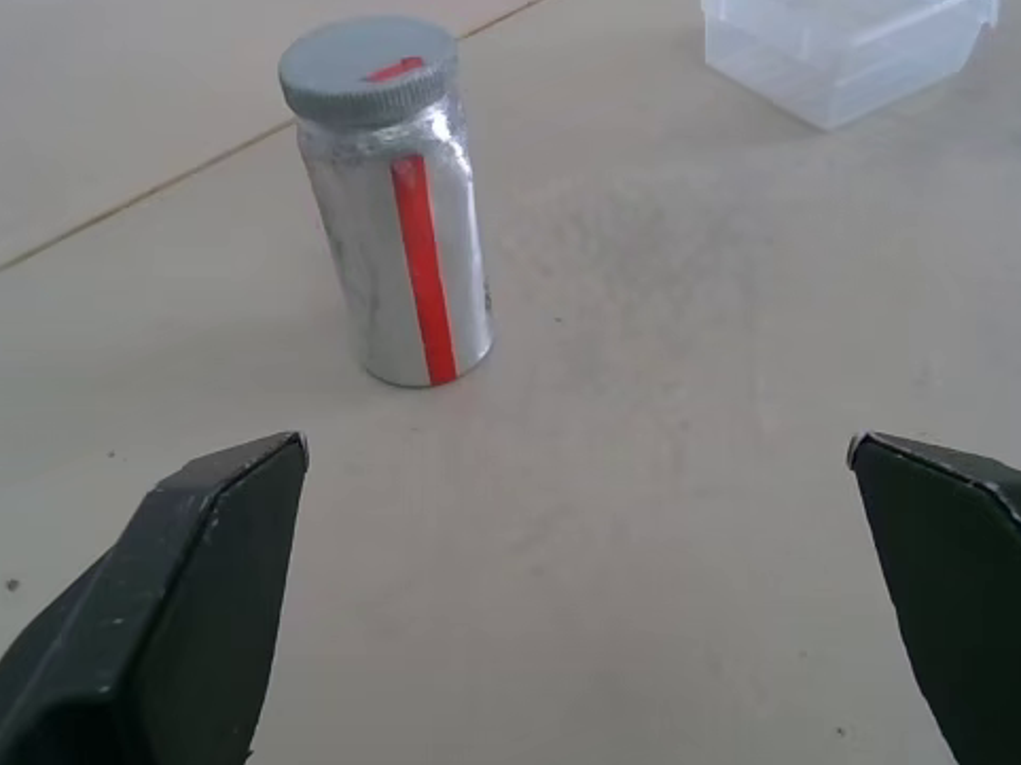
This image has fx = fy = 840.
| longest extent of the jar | 10.6 centimeters. |
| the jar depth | 22.9 centimeters. |
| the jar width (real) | 4.3 centimeters. |
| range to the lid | 21.2 centimeters. |
